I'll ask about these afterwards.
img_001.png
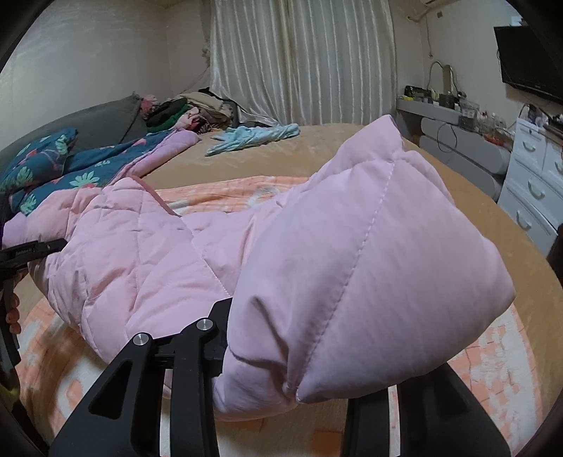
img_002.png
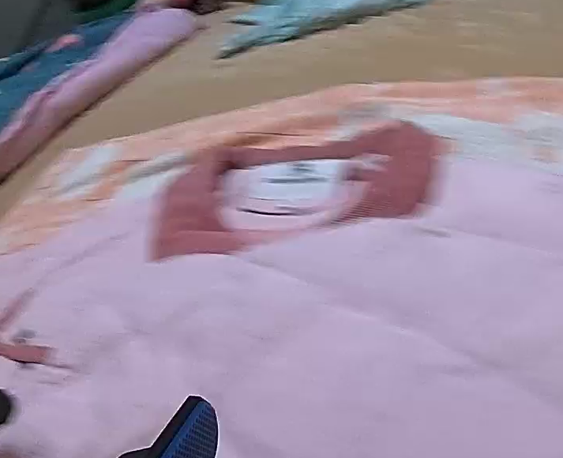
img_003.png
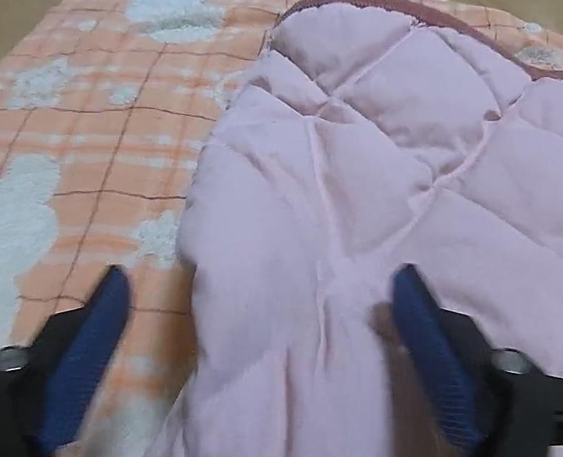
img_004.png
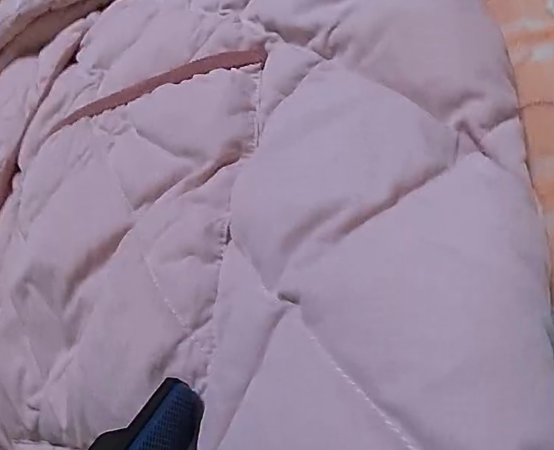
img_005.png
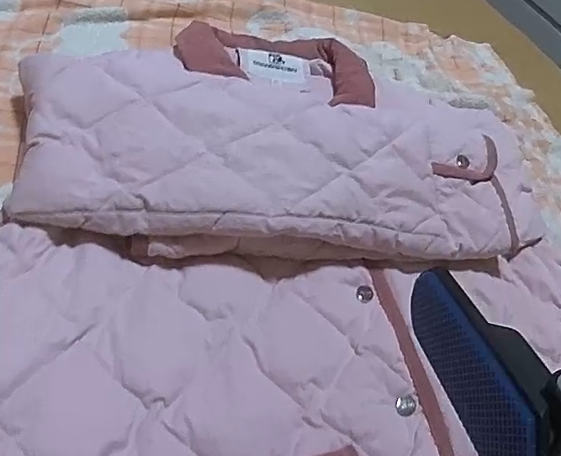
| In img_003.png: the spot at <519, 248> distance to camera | 5.5 inches |
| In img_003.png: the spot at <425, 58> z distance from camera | 7.8 inches |
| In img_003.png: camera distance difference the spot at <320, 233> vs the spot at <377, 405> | 1.6 inches |
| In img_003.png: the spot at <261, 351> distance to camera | 4.3 inches |
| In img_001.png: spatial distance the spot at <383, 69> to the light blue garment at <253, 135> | 84.4 inches |
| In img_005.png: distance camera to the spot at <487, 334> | 3.7 inches |
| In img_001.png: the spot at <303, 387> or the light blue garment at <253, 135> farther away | The light blue garment at <253, 135> |
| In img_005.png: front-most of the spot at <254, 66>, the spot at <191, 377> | The spot at <191, 377> |
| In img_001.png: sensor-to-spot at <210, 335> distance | 2.8 inches |
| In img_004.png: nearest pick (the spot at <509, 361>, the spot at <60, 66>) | The spot at <509, 361> |
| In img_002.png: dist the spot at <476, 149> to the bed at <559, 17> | 23.3 inches |
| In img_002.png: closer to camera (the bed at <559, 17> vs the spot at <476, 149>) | The spot at <476, 149> |
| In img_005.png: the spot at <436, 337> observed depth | 4.3 inches |
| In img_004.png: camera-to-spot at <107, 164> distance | 7.4 inches |
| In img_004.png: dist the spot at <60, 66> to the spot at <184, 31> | 5.5 inches |
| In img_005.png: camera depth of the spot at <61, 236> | 13.2 inches |
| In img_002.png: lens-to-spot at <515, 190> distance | 11.4 inches |
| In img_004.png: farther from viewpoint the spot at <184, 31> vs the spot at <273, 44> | The spot at <184, 31> |
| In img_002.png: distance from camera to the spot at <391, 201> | 12.3 inches |
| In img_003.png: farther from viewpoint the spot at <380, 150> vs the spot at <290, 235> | The spot at <380, 150> |
